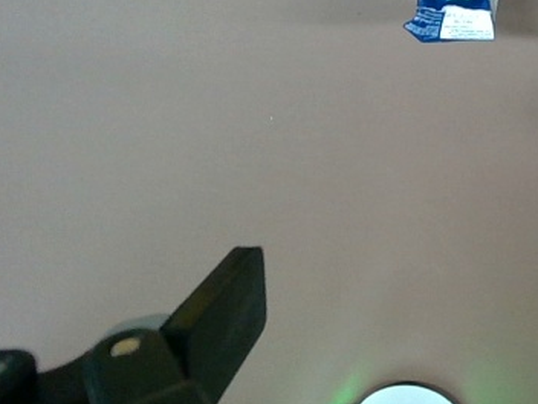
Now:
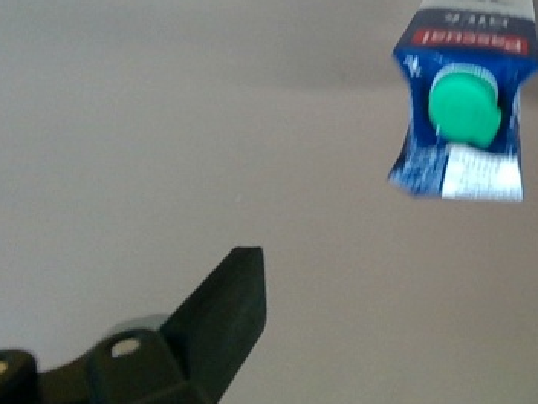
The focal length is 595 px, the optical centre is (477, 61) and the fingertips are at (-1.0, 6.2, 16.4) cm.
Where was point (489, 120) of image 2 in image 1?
out of view
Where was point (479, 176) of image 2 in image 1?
[464, 25]
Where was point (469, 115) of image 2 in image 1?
out of view
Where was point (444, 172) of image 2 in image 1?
[441, 23]
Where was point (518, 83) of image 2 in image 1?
out of view
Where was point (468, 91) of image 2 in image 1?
out of view
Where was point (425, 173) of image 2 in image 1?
[429, 24]
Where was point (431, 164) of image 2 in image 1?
[433, 18]
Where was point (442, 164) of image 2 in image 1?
[440, 18]
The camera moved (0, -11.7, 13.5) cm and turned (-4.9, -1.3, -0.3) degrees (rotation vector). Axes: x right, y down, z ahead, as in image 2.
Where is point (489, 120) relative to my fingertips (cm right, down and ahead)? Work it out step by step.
Same point in image 1: out of view, so can't triangulate
Estimated depth: about 27.2 cm
Right of the camera = (x - centre x) * depth / focal length = (489 - 477) * 27.2 / 595 = 0.5 cm
Down from the camera = (y - centre y) * depth / focal length = (120 - 61) * 27.2 / 595 = 2.7 cm
Offset = (right, down, depth) - fingertips = (0.5, 2.7, 27.2) - (-1.0, 6.2, 16.4) = (1.5, -3.5, 10.8) cm
Between the fingers? no
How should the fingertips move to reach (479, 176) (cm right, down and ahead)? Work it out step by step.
Same point in image 1: (464, 25)
Lens distortion: small
With the camera's turn undone = (464, 25) rotated by (4.9, 1.3, 0.3) degrees = (478, -26)
Parallax in y = -26 - 176 = -202 px
Pixels from centre = -26 - 61 = -87 px
Depth = (focal length * move down - pixels from centre * move ahead) / parallax = (595 * (-11.7) - (-87) * 13.5) / (-202) = (-6961.5 - (-1174.5)) / (-202) = -5787 / (-202) = 28.6 cm
Right of the camera = (x - centre x) * depth / focal length = (479 - 477) * 28.6 / 595 = 0.1 cm
Down from the camera = (y - centre y) * depth / focal length = (176 - 61) * 28.6 / 595 = 5.5 cm
Offset = (right, down, depth) - fingertips = (0.1, 5.5, 28.6) - (-1.0, 6.2, 16.4) = (1.1, -0.7, 12.2) cm
Between the fingers? no
